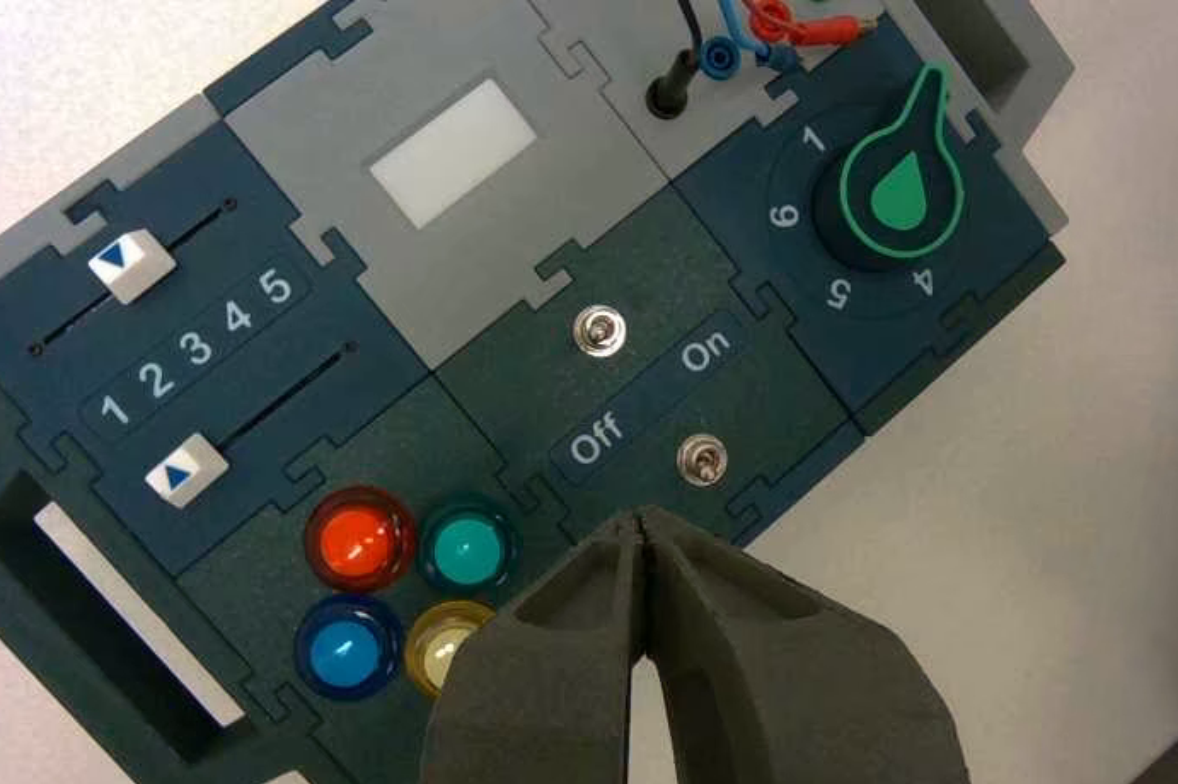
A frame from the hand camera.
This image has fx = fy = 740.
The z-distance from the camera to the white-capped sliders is 8in.
